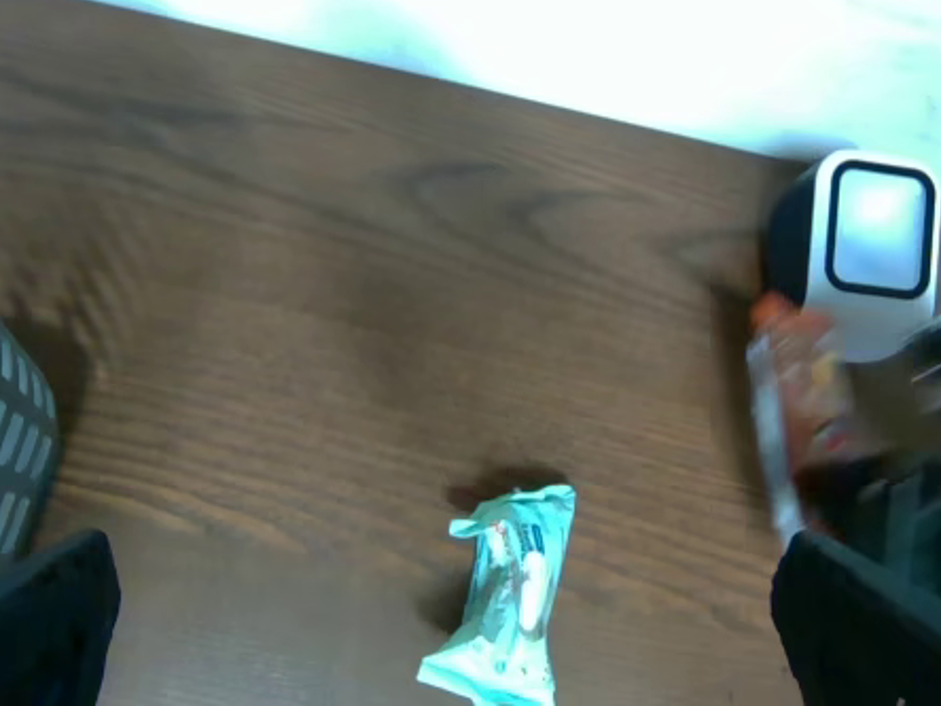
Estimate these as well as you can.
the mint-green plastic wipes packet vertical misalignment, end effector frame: down 23 centimeters
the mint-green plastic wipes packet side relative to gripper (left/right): right
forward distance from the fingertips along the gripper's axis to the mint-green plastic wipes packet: 17 centimeters
